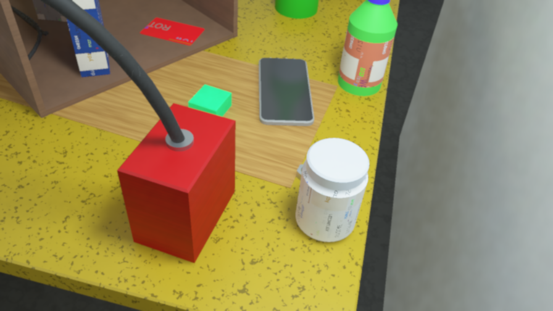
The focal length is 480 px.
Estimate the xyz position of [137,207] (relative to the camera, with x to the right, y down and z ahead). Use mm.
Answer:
(-125, 46, 436)

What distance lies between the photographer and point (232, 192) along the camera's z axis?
0.528m

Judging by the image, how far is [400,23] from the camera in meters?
2.329

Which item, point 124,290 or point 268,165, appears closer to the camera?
point 124,290

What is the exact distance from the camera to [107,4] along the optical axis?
0.802m

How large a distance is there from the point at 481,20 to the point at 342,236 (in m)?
0.571

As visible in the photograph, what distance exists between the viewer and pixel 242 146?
0.591m

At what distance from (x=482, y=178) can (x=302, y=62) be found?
0.300 meters

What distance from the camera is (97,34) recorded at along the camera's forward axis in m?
0.329

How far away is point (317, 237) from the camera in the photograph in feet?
1.608

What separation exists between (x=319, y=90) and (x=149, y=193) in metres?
0.341

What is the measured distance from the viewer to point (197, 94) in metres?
0.620

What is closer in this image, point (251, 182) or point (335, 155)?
point (335, 155)

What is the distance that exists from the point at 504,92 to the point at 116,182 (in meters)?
0.499

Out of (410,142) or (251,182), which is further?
(410,142)

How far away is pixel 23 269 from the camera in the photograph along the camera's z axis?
0.463 metres

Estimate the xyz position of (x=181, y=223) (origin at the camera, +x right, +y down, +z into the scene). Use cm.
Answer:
(-8.5, 6.0, 43.0)
